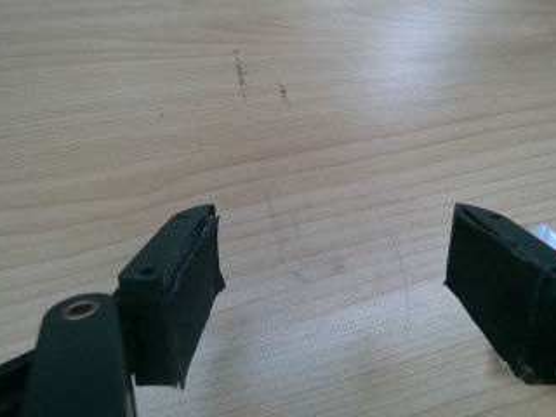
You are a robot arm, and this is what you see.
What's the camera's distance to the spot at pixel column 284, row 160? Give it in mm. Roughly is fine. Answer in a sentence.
Its depth is about 179 mm.

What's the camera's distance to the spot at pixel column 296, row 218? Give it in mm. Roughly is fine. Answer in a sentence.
Its depth is about 163 mm.

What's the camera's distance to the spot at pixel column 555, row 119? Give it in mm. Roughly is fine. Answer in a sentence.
Its depth is about 198 mm.

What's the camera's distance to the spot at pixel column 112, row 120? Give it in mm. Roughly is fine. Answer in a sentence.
Its depth is about 189 mm.

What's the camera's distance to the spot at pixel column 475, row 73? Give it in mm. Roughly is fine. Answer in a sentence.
Its depth is about 215 mm.

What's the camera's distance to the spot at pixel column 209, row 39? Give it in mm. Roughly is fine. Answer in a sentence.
Its depth is about 224 mm.

